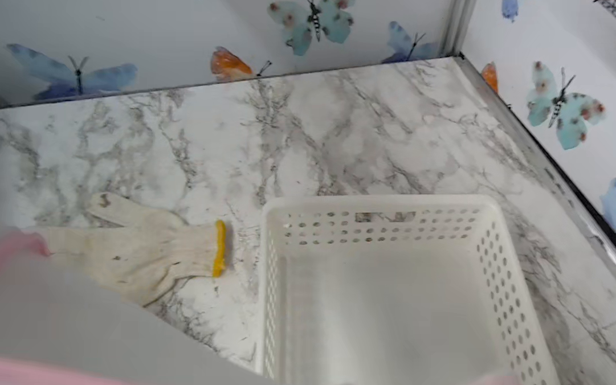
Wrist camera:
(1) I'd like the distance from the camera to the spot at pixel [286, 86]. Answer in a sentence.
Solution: The spot at pixel [286, 86] lies at roughly 62.9 centimetres from the camera.
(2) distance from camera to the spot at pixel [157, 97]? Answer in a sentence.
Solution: The estimated depth of the spot at pixel [157, 97] from the camera is 61.0 centimetres.
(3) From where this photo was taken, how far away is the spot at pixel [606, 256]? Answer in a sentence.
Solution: The camera is separated from the spot at pixel [606, 256] by 43.8 centimetres.
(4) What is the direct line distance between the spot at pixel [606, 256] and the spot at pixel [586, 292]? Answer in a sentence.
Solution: The spot at pixel [606, 256] and the spot at pixel [586, 292] sit about 7.5 centimetres from each other.
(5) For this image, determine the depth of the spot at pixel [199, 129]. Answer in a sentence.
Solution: The distance from the camera to the spot at pixel [199, 129] is 57.1 centimetres.
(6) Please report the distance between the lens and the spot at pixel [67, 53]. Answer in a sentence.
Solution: From where the picture was taken, the spot at pixel [67, 53] is about 64.2 centimetres away.
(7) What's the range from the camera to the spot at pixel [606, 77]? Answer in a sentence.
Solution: Along the camera's viewing axis, the spot at pixel [606, 77] is 44.4 centimetres out.
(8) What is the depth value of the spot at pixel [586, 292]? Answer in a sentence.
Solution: The distance between the lens and the spot at pixel [586, 292] is 40.5 centimetres.
